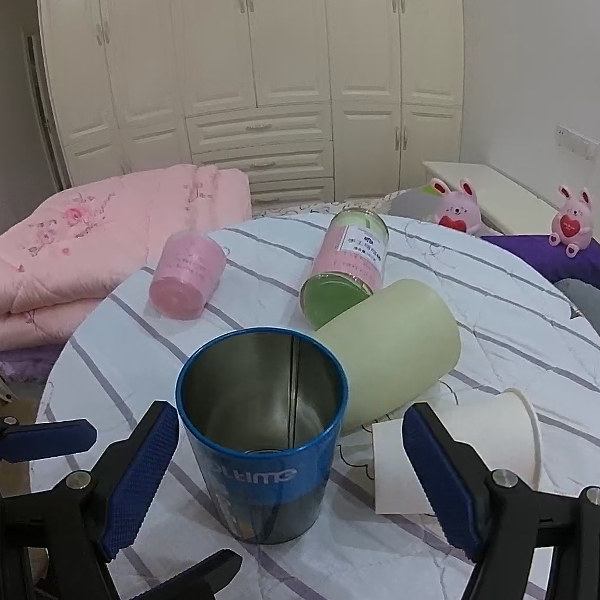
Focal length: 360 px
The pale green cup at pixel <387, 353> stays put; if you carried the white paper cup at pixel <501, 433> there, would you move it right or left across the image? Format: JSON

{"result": "left"}

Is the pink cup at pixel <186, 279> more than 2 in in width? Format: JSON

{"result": true}

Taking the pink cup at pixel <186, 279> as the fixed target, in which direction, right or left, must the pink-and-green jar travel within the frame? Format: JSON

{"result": "left"}

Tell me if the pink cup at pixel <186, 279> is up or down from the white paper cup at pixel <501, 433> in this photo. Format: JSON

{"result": "up"}

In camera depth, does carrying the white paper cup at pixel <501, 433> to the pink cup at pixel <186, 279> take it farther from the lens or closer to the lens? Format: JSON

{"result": "farther"}

